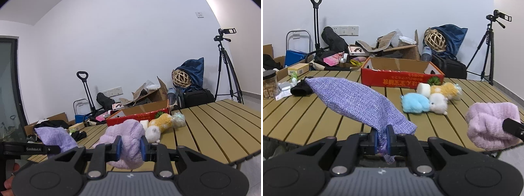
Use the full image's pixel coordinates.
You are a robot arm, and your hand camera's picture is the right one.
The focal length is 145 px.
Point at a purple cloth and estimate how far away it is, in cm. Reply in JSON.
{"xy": [353, 101], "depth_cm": 14.0}
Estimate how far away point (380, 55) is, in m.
0.892
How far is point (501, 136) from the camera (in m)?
0.148
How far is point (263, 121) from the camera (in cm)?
31.5
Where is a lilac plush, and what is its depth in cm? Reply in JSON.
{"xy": [490, 122], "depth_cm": 15.4}
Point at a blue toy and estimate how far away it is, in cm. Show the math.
Location: (415, 104)
Edges: (401, 103), (429, 103)
Size in pixels = 429 - 401 = 28 px
Real size ≈ 8.4 cm
Distance from the camera = focal length * real size / size in pixels = 145 * 8.4 / 28 = 43.5 cm
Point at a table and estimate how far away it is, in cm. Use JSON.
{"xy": [302, 115], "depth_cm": 37.2}
